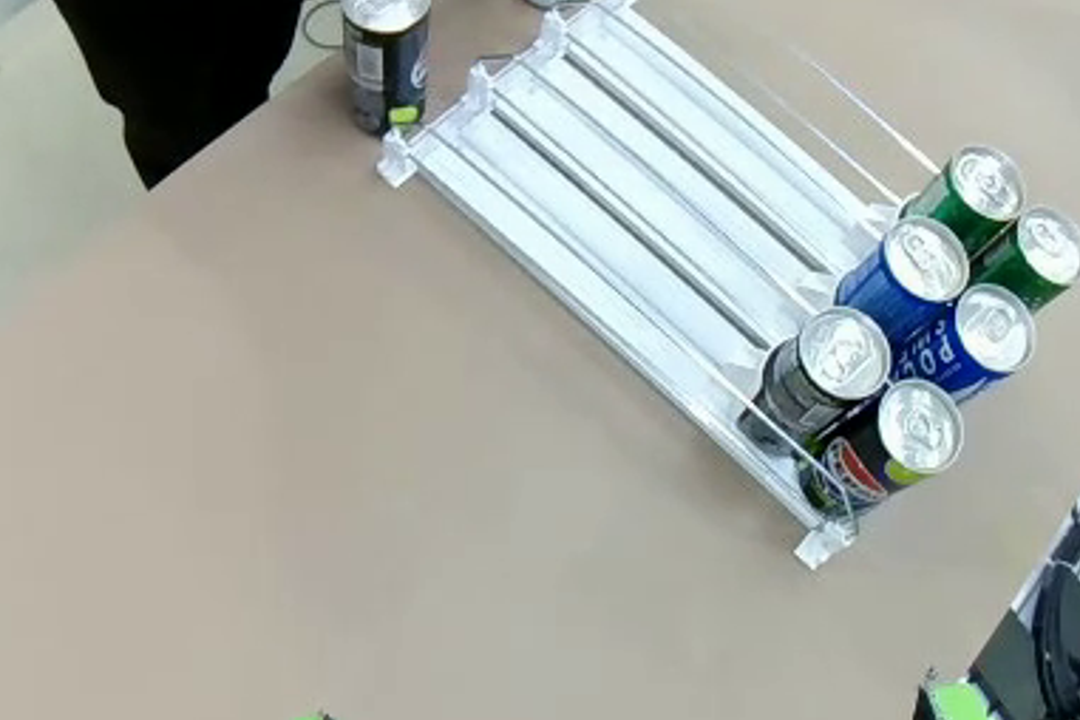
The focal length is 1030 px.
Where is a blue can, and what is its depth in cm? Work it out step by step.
Location: (917, 267)
Opposite edges: (877, 250), (939, 308)
Size in the image = √((939 − 877)² + (308 − 250)²) = 85 px
Physical size ≈ 4.6 cm
Distance = focal length × physical size / size in the image = 1030 × 4.6 / 85 = 55.7 cm
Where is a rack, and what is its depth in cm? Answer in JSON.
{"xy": [633, 182], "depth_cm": 67.5}
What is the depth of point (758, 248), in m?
0.68
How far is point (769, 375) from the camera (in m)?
0.57
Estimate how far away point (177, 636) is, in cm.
55.1
